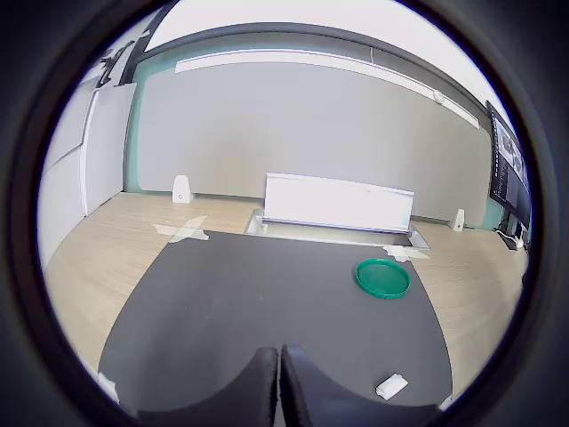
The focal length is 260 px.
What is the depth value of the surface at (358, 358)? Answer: Somewhere near 0.197 meters.
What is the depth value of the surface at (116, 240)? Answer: Somewhere near 0.338 meters.
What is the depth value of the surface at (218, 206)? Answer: Somewhere near 0.507 meters.
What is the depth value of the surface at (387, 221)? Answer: Somewhere near 0.498 meters.
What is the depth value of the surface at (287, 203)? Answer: Somewhere near 0.497 meters.
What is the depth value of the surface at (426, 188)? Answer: Somewhere near 0.477 meters.
